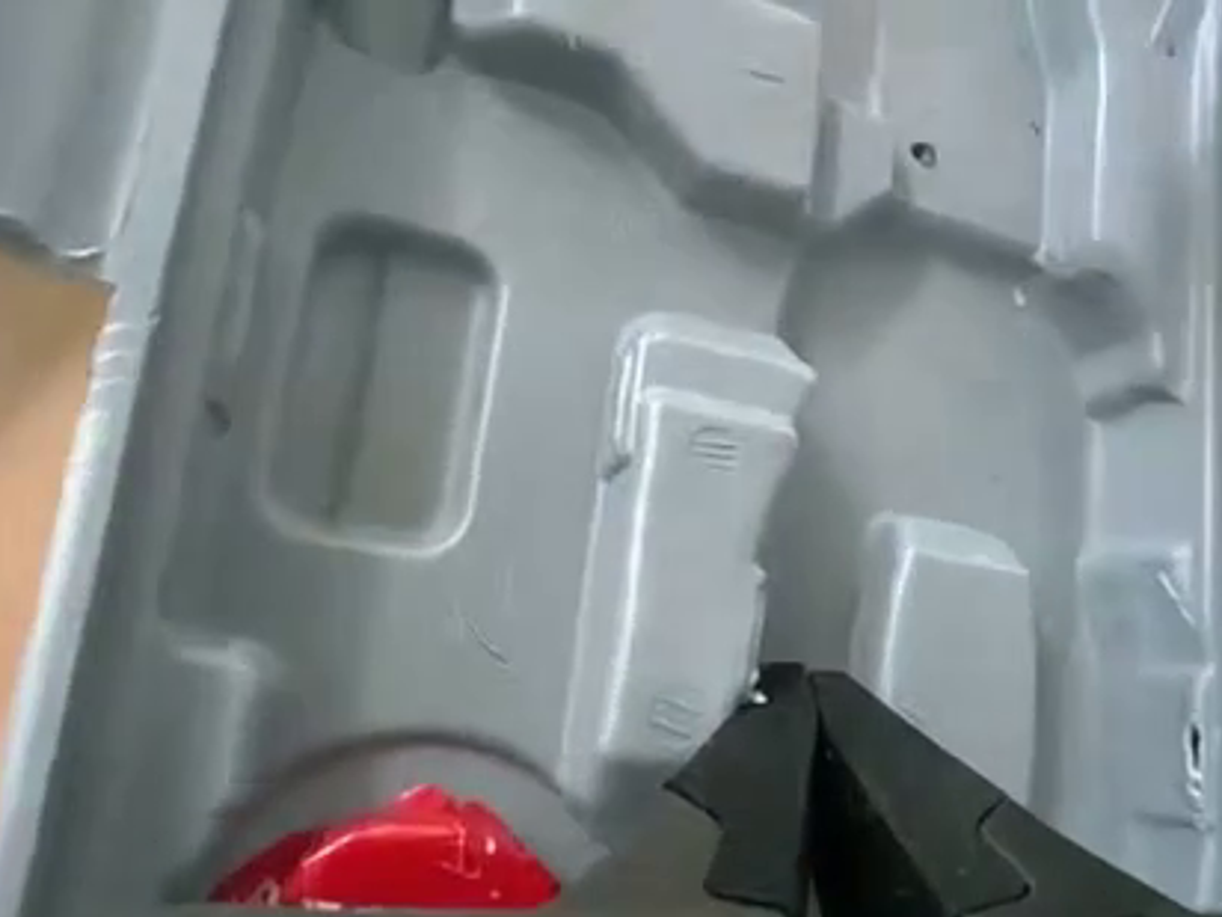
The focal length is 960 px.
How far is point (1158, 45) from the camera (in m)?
0.13
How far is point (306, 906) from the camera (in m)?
0.08
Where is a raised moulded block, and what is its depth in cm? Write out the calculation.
Position in the image: (677, 565)
Endpoints: (645, 787), (721, 327)
Span in pixels = sqrt((721 - 645)^2 + (787 - 327)^2) = 466 px
Real span ≈ 4.8 cm
Distance = focal length * real span / span in pixels = 960 * 4.8 / 466 = 9.9 cm
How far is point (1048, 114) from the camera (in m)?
0.13
